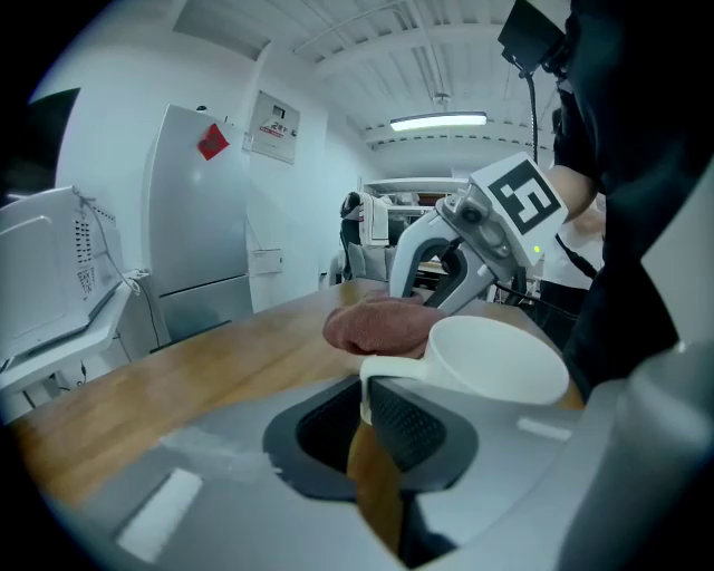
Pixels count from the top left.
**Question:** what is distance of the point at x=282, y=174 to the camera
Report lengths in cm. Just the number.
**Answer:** 121.2

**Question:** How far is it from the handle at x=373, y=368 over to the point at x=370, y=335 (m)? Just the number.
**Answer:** 0.022

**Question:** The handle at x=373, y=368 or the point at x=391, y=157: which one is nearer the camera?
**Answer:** handle at x=373, y=368

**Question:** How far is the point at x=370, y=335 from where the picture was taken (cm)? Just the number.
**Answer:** 11.2

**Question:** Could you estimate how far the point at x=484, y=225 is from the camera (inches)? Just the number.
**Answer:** 4.9

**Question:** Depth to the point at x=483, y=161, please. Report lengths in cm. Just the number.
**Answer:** 200.4

